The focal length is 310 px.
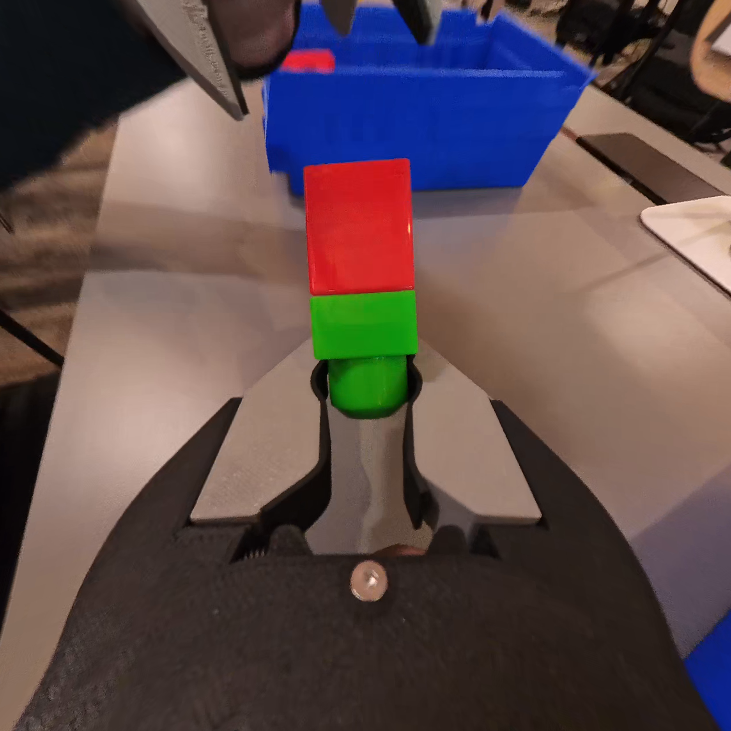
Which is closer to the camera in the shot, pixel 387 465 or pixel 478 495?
pixel 478 495

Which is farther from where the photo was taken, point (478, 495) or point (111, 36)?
point (111, 36)

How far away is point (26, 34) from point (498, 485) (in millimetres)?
287

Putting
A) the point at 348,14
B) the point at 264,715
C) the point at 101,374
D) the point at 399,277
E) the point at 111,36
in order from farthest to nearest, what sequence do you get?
the point at 101,374 → the point at 111,36 → the point at 348,14 → the point at 399,277 → the point at 264,715

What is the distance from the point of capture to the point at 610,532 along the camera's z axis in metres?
0.060

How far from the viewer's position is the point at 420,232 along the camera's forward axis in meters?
0.307

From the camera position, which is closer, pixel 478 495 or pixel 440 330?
pixel 478 495

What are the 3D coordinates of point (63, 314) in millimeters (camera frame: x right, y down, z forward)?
(-1106, -189, 1161)

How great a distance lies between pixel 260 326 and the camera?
9.30 inches

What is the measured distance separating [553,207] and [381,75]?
22.5 centimetres

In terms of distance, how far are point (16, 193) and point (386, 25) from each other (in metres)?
2.116

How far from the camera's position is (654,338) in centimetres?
25.0

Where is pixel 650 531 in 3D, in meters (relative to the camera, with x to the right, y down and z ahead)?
(0.159, 0.092, 0.174)

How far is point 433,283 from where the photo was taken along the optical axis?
0.889ft

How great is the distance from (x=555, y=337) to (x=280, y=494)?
0.821 ft

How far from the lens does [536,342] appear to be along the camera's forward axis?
243 millimetres

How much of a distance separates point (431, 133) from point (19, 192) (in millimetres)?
2224

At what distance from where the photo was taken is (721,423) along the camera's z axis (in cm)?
21.3

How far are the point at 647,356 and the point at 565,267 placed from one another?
0.105m

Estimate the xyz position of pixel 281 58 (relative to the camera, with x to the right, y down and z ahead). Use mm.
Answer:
(-44, -163, 166)

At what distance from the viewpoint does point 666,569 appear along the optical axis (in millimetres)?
164

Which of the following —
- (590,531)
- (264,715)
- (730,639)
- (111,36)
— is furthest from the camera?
(111,36)

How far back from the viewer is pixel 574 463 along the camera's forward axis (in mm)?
193
